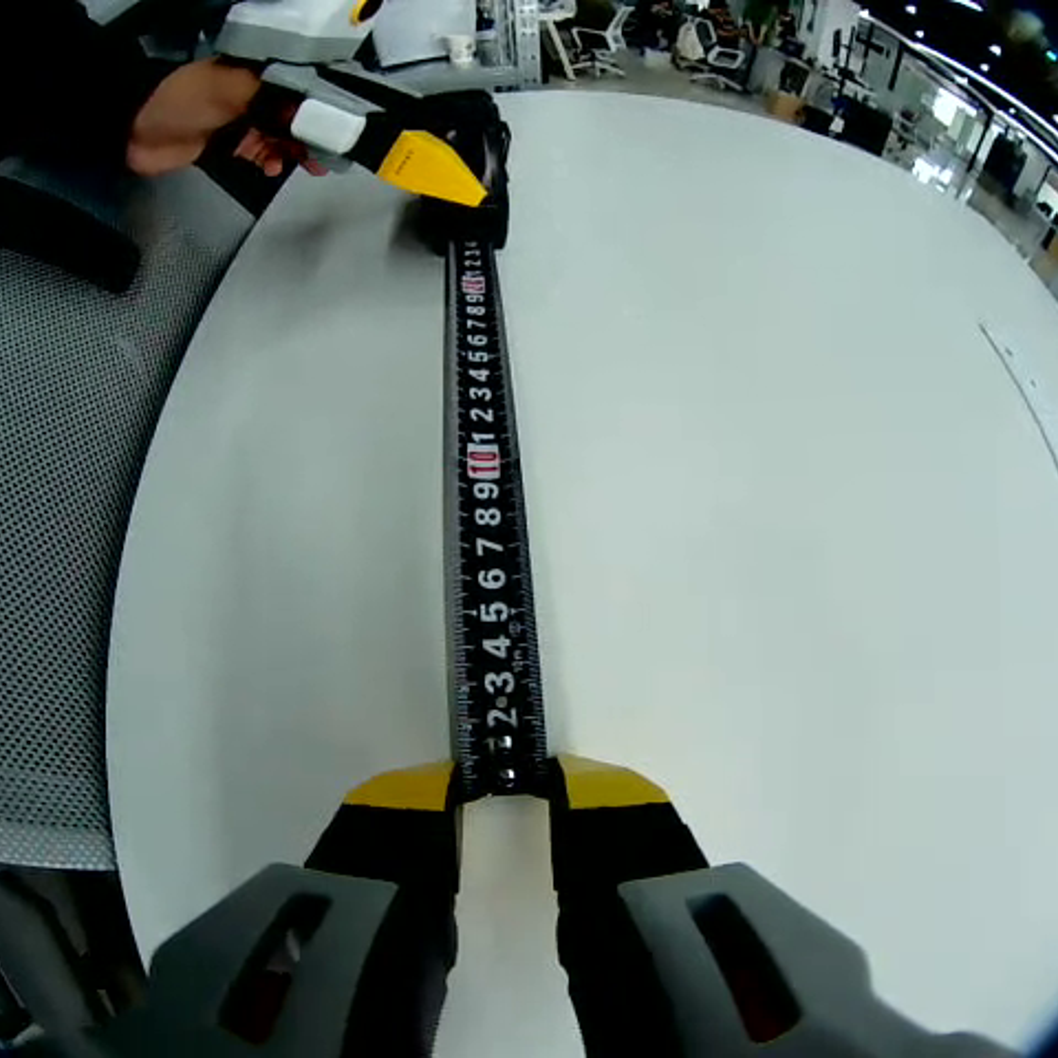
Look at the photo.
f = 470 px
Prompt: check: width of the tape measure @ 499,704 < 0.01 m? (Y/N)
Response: N

